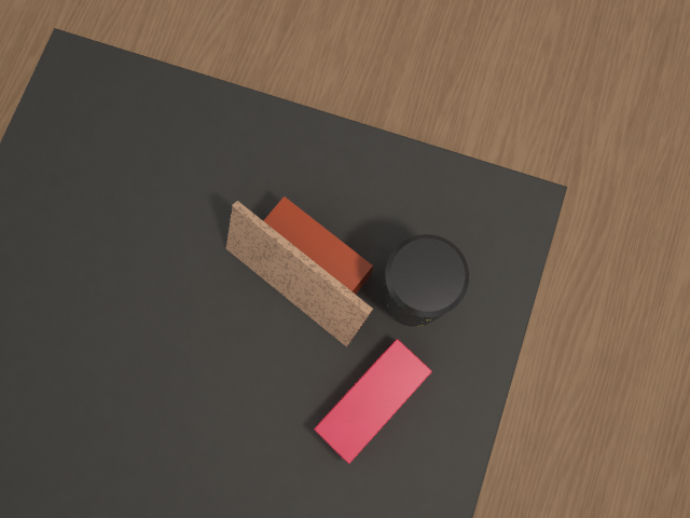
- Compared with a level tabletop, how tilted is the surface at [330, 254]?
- 0 deg
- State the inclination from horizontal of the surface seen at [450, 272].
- 0 deg
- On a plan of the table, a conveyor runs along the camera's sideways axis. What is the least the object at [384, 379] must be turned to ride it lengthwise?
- 47 deg
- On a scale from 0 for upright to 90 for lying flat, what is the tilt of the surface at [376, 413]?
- 90 deg
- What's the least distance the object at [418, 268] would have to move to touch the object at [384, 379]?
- 0.7in
